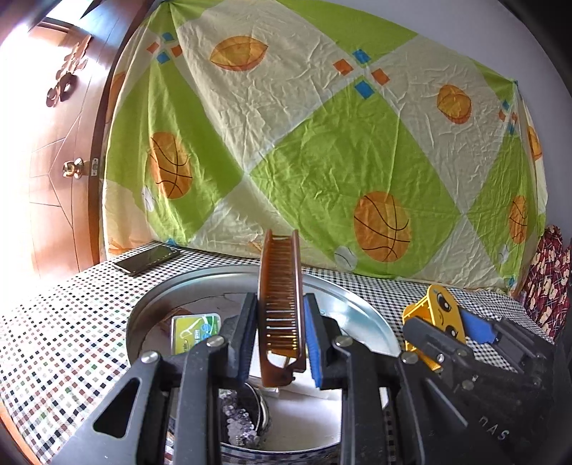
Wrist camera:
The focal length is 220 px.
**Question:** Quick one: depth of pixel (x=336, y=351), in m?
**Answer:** 0.074m or so.

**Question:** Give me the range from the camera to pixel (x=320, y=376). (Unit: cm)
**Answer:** Approximately 6.6cm.

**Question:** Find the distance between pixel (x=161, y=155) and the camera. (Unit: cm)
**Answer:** Approximately 43.2cm.

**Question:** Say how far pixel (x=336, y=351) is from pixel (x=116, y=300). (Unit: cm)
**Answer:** It's about 33.0cm.

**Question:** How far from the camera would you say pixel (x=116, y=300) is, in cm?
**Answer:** Roughly 25.7cm.

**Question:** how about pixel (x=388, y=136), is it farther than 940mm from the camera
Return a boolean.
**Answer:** false

